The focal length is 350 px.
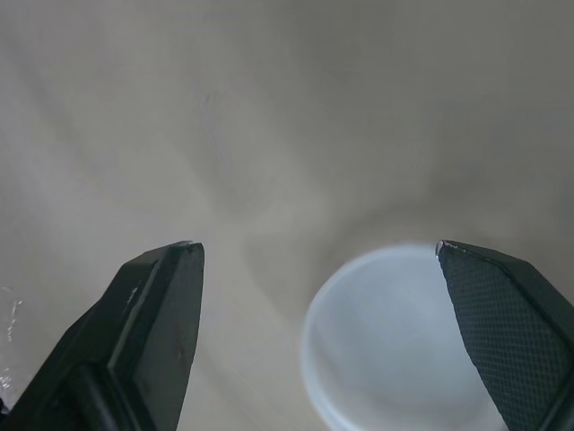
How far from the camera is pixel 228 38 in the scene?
0.354 feet

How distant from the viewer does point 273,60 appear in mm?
107

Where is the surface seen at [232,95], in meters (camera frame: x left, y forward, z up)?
(0.018, 0.113, 0.039)

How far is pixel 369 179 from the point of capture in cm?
10.8

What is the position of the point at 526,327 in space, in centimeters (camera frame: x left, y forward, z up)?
(-4.4, 6.5, -2.1)

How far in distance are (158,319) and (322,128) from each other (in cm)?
7.3

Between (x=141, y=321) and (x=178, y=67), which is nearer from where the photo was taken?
(x=141, y=321)

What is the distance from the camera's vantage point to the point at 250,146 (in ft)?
0.38

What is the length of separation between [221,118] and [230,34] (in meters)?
0.03

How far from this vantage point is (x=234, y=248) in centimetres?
12.1

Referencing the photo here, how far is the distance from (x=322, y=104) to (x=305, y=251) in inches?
1.84

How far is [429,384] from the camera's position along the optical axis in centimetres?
10.8

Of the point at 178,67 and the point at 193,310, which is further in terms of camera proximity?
the point at 178,67

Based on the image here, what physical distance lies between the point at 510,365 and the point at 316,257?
0.198 ft

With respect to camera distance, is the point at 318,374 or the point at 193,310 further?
the point at 318,374

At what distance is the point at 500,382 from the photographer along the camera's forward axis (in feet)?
0.23

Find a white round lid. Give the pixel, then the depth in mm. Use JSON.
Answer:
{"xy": [403, 346], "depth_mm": 109}

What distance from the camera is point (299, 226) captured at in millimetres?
116
